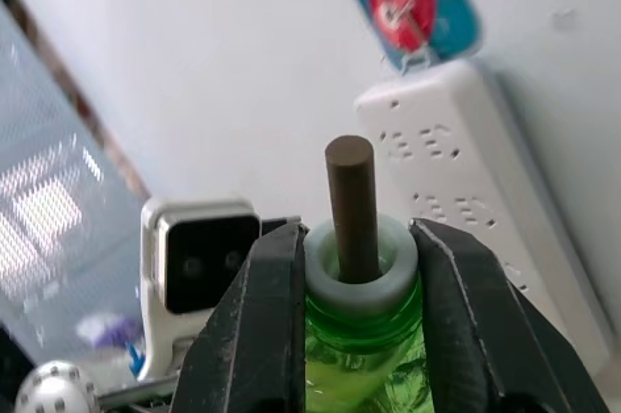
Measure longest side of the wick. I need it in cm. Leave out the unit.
2.6

